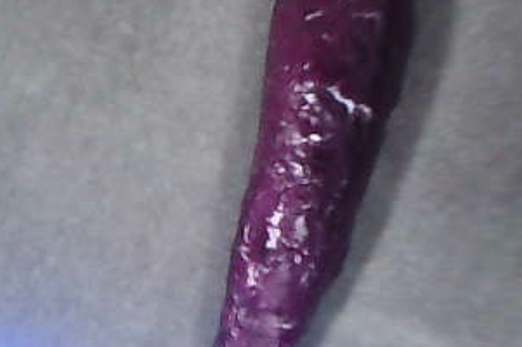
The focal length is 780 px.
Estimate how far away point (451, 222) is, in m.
0.24
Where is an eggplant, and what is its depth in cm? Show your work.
Pixel: (339, 37)
Edge pixels: (249, 179), (358, 199)
Span in the image = sqrt((358 - 249)^2 + (199 - 179)^2) = 111 px
Physical span: about 3.3 cm
Depth = focal length * physical span / span in the image = 780 * 3.3 / 111 = 23.2 cm
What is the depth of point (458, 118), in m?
0.24
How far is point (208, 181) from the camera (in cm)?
27.5
